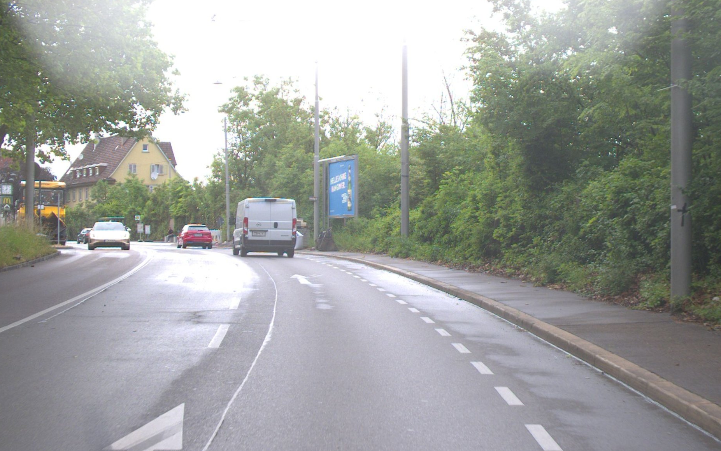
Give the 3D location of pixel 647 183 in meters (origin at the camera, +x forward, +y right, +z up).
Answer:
(21.60, 4.64, 0.68)

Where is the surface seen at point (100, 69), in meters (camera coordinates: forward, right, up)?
(31.45, -6.13, 3.65)

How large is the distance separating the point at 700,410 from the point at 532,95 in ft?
67.2

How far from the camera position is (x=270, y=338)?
15.4 m

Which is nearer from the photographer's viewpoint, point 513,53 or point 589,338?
point 589,338

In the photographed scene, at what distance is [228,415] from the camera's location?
9.65 meters

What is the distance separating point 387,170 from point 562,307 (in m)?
44.6

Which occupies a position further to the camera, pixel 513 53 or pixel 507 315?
pixel 513 53

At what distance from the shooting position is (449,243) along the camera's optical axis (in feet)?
129

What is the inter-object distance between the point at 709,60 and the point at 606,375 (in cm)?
673

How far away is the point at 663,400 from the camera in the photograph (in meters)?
10.7

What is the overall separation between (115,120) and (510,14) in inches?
632

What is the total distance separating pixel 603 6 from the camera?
23.5 metres

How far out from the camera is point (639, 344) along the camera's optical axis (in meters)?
13.9

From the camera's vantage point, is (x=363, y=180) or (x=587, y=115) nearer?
(x=587, y=115)

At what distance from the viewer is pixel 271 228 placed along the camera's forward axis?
4946cm

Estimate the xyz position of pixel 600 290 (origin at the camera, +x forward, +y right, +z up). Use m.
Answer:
(21.53, 3.87, -1.05)

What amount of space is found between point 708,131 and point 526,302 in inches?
150

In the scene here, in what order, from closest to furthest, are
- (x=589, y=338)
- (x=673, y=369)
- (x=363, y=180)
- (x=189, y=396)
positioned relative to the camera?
(x=189, y=396) < (x=673, y=369) < (x=589, y=338) < (x=363, y=180)

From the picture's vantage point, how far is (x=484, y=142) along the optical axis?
139 feet

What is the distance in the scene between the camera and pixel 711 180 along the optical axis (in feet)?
58.7

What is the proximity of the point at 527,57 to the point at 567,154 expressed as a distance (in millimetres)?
7164

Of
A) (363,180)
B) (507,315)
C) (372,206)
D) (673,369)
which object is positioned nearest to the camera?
(673,369)
